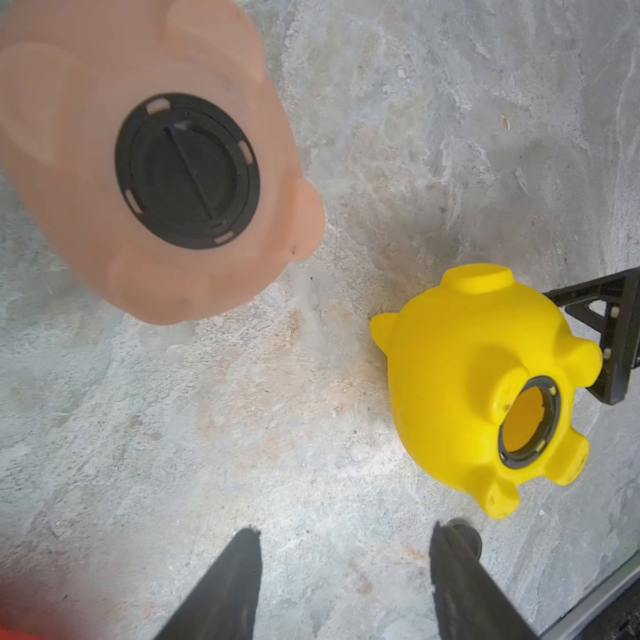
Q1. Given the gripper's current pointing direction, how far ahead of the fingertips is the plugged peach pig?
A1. Estimated 6.3 cm.

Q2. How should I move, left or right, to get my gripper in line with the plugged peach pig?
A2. Left for the plugged peach pig.

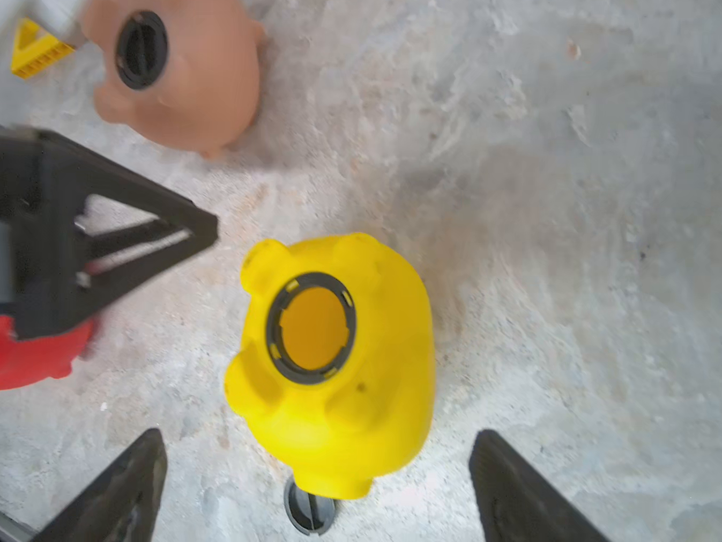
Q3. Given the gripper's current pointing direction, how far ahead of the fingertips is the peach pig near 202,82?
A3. Estimated 17.6 cm.

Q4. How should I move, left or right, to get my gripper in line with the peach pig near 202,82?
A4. Left for the peach pig near 202,82.

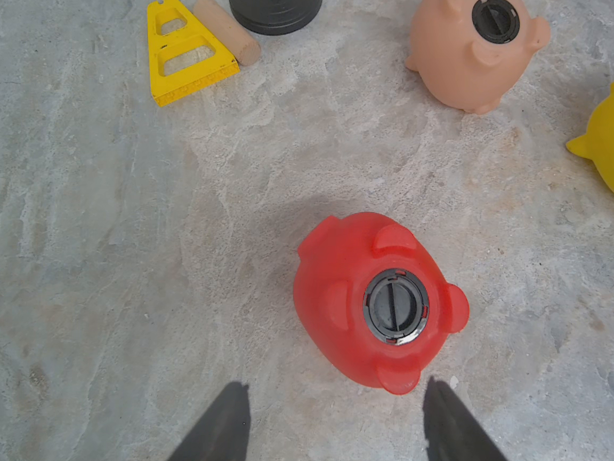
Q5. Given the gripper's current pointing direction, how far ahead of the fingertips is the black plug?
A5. Estimated 10.9 cm.

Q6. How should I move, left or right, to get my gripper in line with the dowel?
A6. Left for the dowel.

